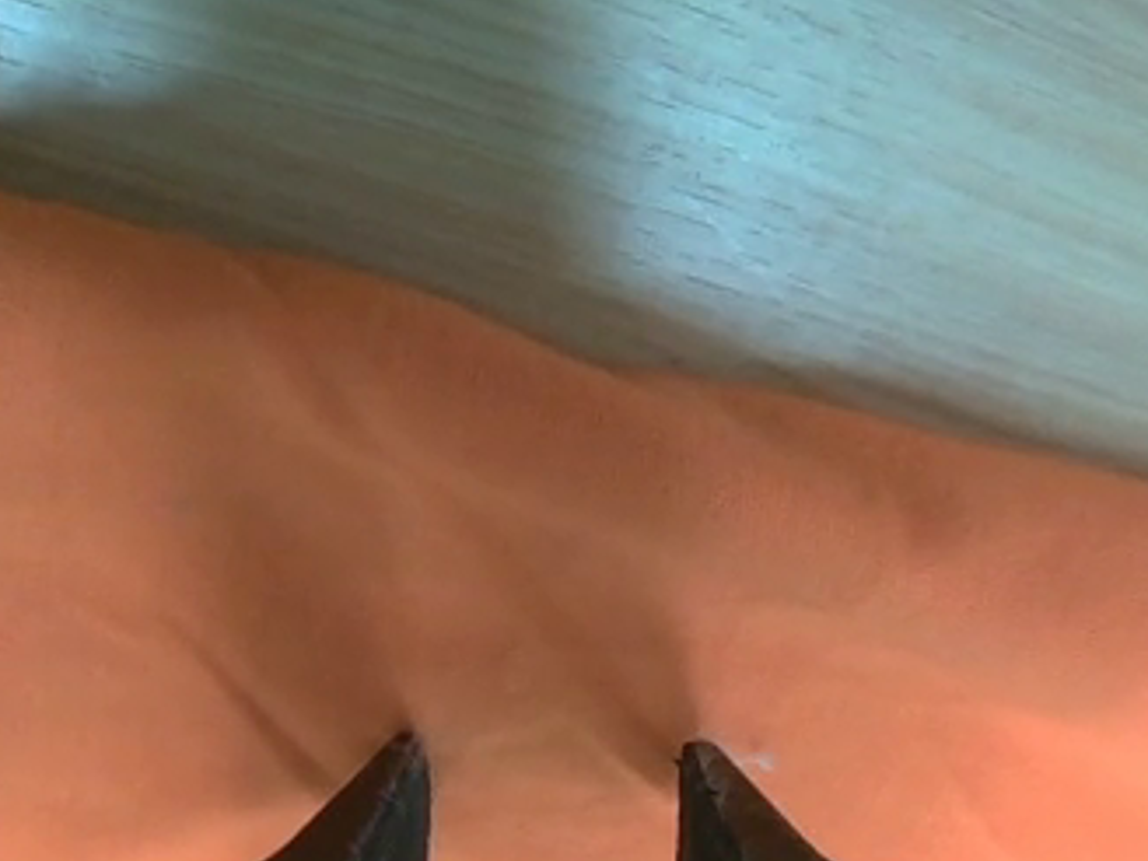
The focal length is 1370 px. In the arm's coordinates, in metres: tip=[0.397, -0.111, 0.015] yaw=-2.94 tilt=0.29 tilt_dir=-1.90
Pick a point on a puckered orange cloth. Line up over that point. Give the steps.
Puckered orange cloth: at (64, 533)
Spot straight below the gripper: (546, 764)
Error right in the image ≈ -0.045 m
Error up in the image ≈ 0.036 m
Image right, in the arm's axes = (cos(yaw), sin(yaw)) = (cos(-2.94), sin(-2.94)) = (-0.980, -0.200)
Image up, in the arm's axes = (-sin(yaw), cos(yaw)) = (0.200, -0.980)
Move = error right · image right + error up · image up = -0.045 · (-0.980, -0.200) + 0.036 · (0.200, -0.980) = (0.051, -0.026) m
Target = tip + move = (0.397, -0.111) + (0.051, -0.026) = (0.448, -0.137) m
Length of the move = √(0.051² + (-0.026)²) = 0.057 m
Lined up before moving (within 0.02 m)? 0.057 ≥ 0.02, so no
